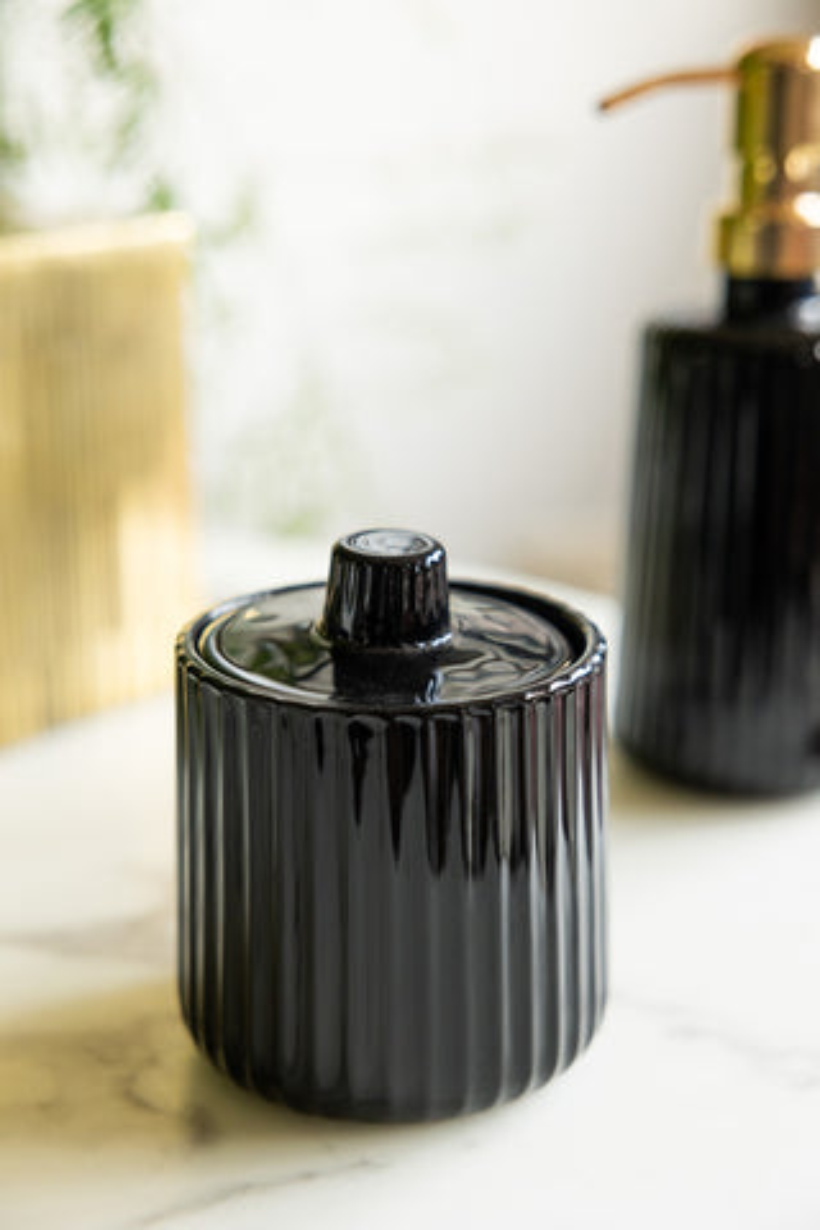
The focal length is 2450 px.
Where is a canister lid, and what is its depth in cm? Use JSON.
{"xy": [390, 634], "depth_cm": 49.9}
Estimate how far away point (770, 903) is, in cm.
62.2
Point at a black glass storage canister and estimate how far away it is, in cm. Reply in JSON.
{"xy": [393, 834], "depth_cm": 48.2}
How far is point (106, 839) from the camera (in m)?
0.66
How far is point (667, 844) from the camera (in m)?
0.66
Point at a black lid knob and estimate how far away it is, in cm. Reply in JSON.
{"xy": [388, 593], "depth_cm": 49.7}
